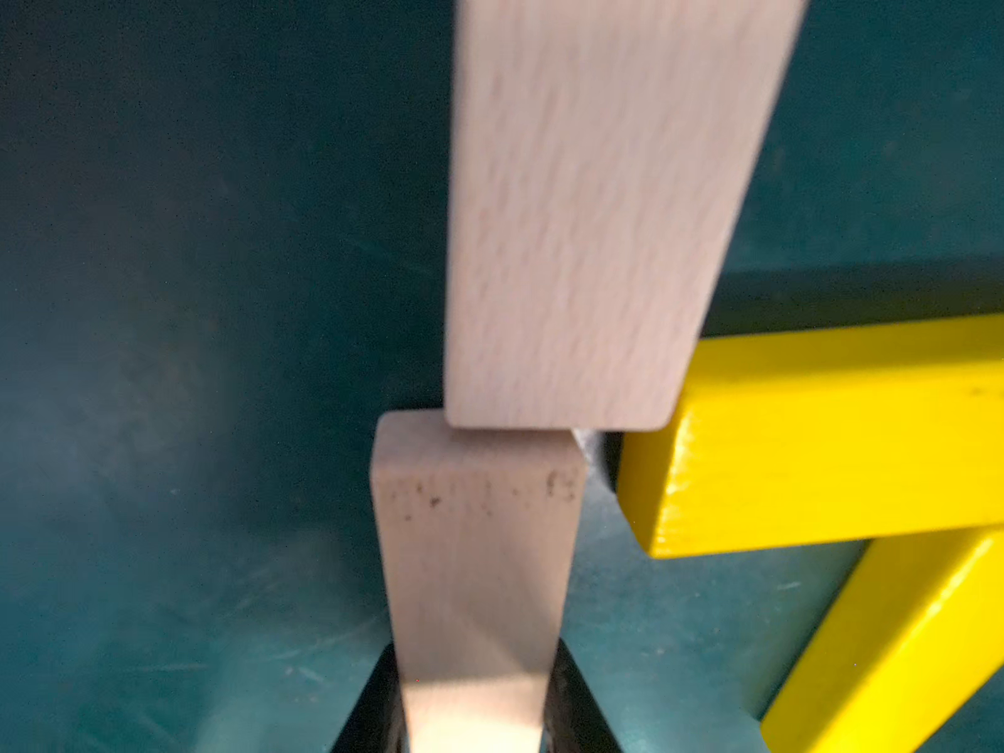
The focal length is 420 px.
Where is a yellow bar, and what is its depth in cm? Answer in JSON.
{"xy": [853, 432], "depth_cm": 5.8}
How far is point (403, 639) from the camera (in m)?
0.070
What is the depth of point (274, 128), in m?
0.046
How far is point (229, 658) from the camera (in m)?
0.093
